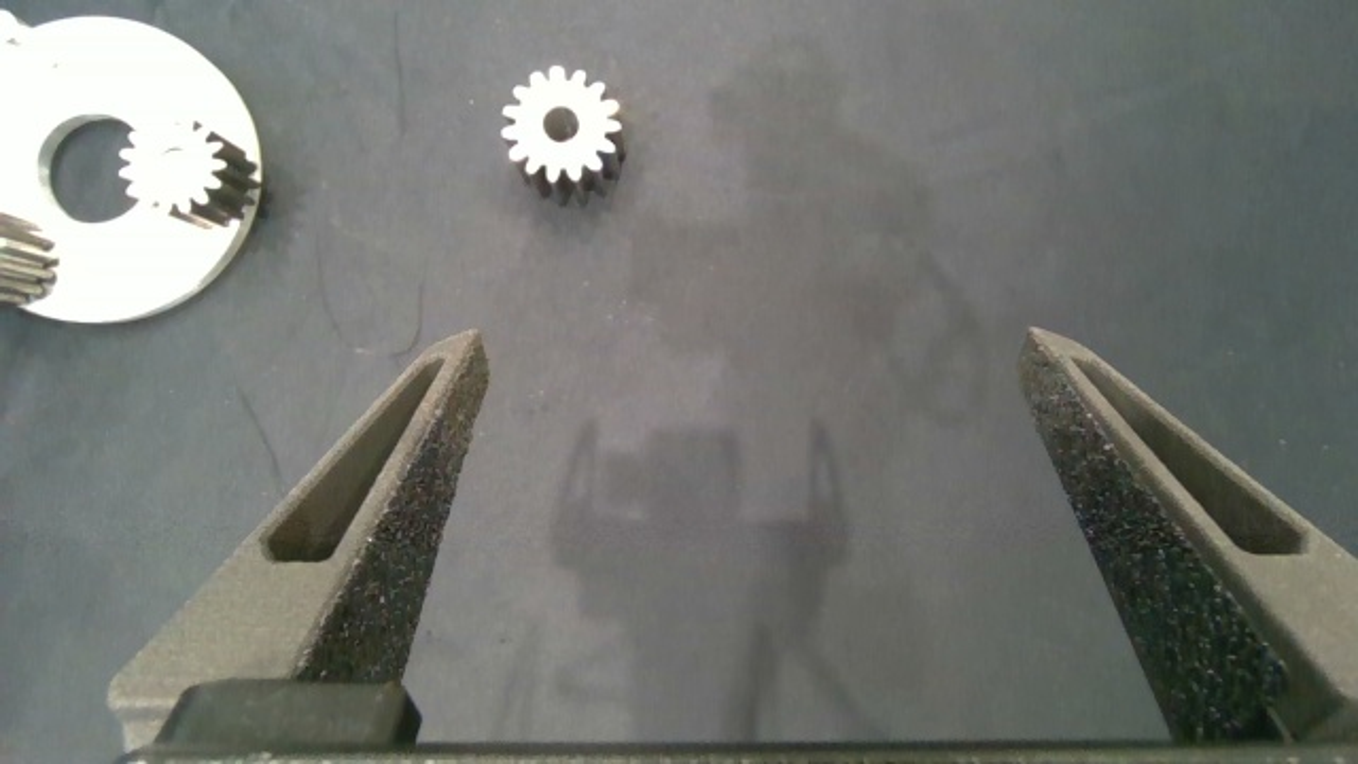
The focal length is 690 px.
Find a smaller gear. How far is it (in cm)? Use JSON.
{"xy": [563, 134], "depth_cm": 30.3}
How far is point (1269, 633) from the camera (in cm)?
6.9
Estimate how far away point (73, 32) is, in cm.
30.4
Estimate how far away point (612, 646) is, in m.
0.31
